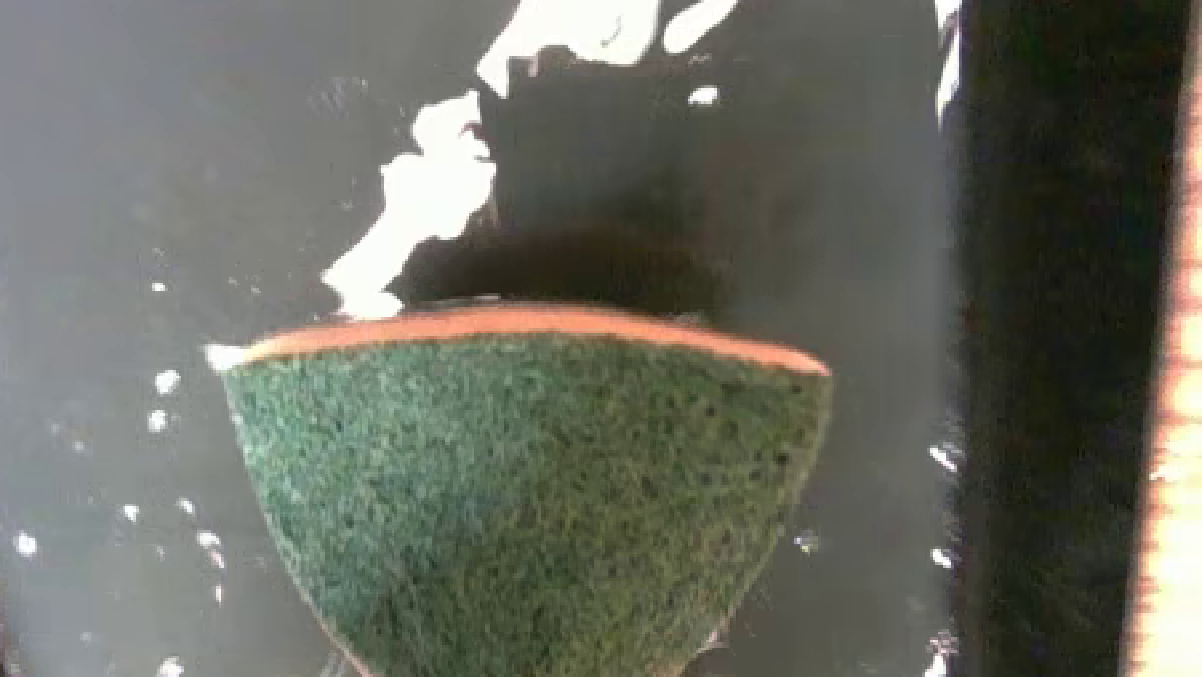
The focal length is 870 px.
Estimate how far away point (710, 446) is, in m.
0.075
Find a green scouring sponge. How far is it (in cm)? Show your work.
Location: (529, 462)
Opposite edges: (360, 661), (828, 405)
Size in pixels = √((828 - 360)² + (661 - 405)²) = 533 px
Actual size ≈ 4.8 cm
Depth = focal length × actual size / size in pixels = 870 × 4.8 / 533 = 7.8 cm
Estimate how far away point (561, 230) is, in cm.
12.9
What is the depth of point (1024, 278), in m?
0.112
